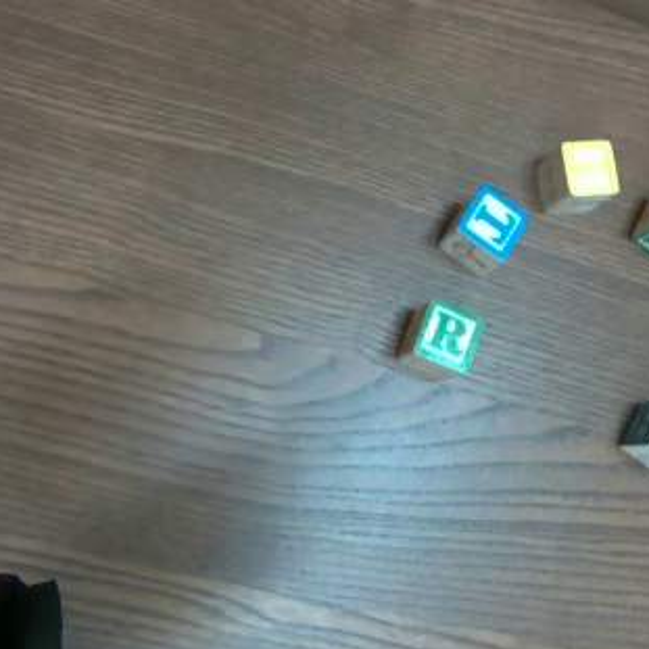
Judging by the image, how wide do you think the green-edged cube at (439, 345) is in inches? ~1.3 inches
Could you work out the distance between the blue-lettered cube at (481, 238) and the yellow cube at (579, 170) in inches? ~2.8 inches
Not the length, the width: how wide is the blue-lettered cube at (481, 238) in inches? ~1.3 inches
